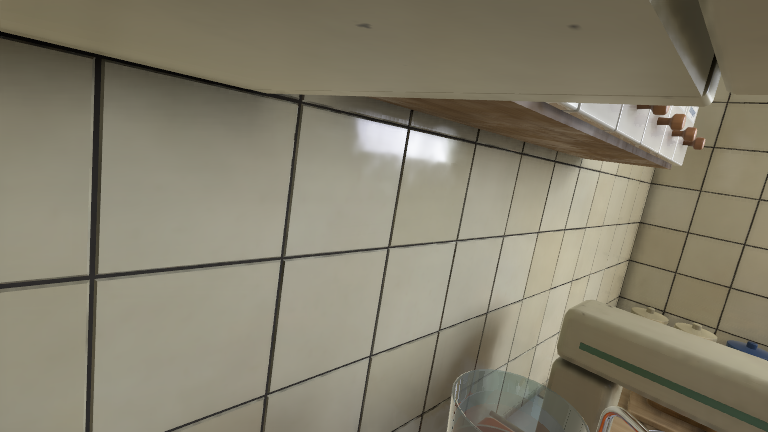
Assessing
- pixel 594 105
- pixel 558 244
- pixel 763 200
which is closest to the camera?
pixel 594 105

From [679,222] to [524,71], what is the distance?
1.641 metres

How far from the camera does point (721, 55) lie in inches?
3.49

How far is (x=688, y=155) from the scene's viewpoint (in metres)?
1.375

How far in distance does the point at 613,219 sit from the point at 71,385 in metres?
1.326

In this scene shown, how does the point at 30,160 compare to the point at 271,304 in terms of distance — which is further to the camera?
the point at 271,304

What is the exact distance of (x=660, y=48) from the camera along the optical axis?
81mm

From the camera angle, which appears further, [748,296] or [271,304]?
[748,296]

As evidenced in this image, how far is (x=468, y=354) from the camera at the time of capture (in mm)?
717

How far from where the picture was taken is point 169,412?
336 mm

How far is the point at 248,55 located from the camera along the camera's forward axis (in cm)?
16.5

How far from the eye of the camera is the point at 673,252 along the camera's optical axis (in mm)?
1408

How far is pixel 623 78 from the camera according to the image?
0.108 meters

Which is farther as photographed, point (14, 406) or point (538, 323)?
point (538, 323)

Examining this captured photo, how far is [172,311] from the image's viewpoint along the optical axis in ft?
1.044

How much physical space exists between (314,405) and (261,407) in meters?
0.076

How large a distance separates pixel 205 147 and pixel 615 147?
49.5cm

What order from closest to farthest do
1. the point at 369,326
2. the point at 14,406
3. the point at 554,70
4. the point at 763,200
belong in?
the point at 554,70
the point at 14,406
the point at 369,326
the point at 763,200

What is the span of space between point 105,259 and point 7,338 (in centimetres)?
7.0

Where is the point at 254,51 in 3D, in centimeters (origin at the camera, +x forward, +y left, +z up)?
(15.4, 5.2, 6.6)

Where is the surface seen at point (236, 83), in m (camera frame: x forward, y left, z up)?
(0.285, 0.109, 0.098)

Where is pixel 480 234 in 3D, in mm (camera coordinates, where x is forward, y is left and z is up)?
(644, -161, -31)

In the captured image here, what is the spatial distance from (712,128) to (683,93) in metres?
1.625
